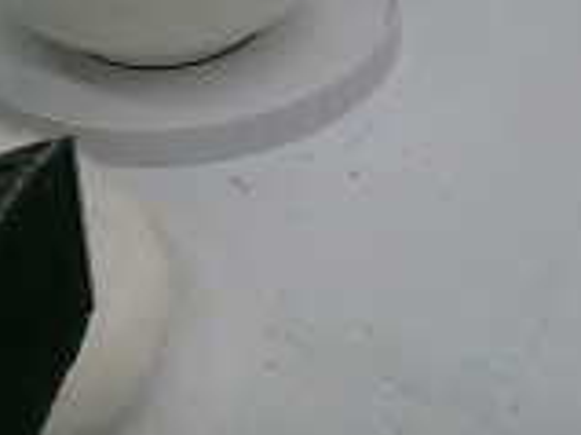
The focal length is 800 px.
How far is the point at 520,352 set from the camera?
0.201 m

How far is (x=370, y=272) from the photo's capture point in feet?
0.733

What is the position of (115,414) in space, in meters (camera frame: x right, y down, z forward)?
(-0.042, 0.048, 0.192)

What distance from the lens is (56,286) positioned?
100 millimetres

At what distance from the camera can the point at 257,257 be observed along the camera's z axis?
9.03 inches

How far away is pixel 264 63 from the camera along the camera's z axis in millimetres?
278

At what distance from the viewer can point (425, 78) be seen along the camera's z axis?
0.950ft

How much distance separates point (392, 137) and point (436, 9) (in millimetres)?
85

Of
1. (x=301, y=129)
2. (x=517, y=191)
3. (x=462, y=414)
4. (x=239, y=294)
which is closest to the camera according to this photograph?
(x=462, y=414)

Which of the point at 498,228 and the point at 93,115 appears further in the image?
the point at 93,115

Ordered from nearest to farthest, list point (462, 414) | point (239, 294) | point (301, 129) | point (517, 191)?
point (462, 414)
point (239, 294)
point (517, 191)
point (301, 129)

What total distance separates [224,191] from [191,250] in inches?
1.03

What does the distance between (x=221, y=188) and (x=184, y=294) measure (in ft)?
0.144

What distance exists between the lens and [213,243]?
0.768 feet

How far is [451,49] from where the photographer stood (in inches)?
11.88

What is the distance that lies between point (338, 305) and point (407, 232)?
0.034 meters

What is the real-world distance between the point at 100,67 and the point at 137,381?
12.9 cm

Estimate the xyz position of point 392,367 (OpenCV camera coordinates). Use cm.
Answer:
(2.6, 3.8, 20.0)

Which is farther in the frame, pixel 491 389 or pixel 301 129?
pixel 301 129

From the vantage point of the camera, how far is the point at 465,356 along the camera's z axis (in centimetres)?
20.2

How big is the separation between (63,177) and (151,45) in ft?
0.505

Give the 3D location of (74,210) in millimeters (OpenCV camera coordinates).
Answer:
(-30, -1, 111)
